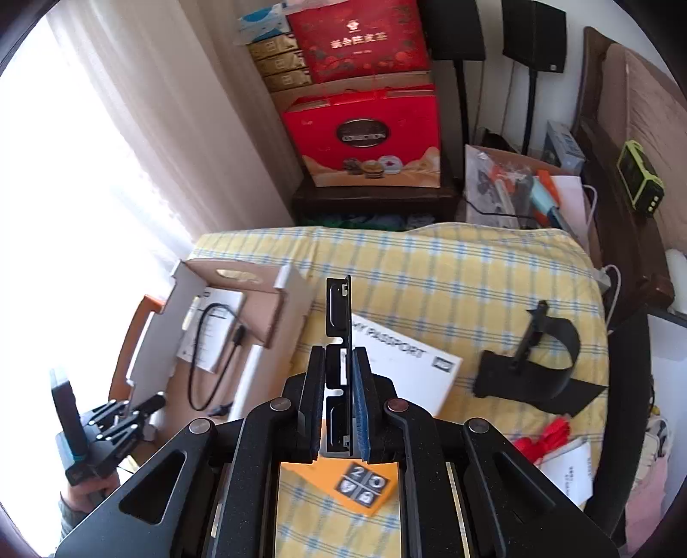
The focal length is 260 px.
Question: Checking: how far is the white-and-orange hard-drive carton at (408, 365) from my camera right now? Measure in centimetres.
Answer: 18.7

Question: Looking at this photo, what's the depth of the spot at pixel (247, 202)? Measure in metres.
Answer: 0.543

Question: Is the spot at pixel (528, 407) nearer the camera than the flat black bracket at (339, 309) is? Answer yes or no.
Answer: No.

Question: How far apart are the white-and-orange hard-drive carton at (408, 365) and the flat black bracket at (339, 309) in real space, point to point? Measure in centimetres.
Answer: 9.4

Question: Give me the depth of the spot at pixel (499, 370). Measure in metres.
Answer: 0.192

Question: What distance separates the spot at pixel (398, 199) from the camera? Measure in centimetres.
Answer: 58.9

